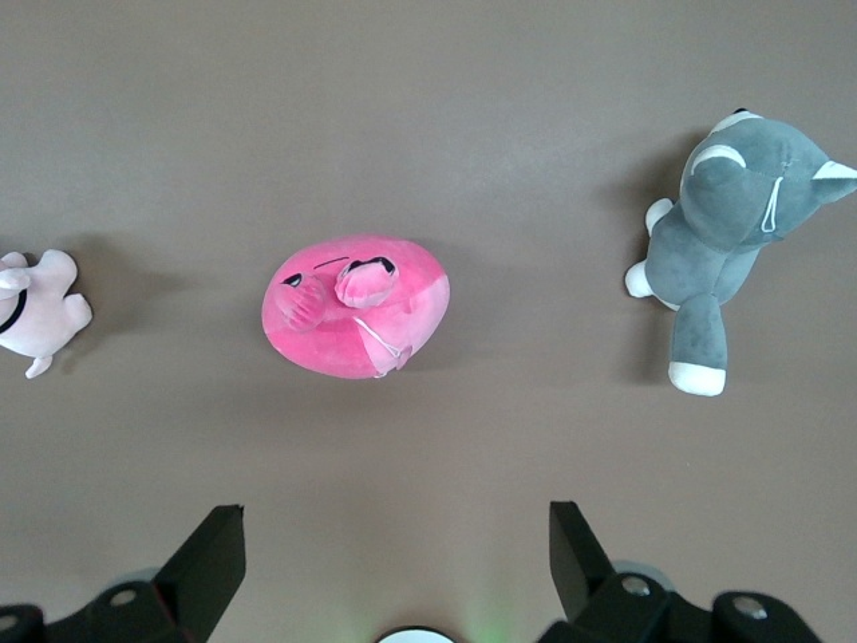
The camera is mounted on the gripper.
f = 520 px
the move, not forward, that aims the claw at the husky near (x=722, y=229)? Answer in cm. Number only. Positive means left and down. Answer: -27.7, -10.9
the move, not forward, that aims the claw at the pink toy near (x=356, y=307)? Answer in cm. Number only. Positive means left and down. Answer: +4.8, -4.2
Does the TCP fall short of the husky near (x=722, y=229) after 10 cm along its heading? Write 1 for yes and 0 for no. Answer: 1
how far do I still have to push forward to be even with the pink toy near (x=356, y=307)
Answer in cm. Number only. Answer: 26.9
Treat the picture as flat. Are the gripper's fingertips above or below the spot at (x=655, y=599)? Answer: above
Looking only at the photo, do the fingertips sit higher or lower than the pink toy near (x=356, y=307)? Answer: lower
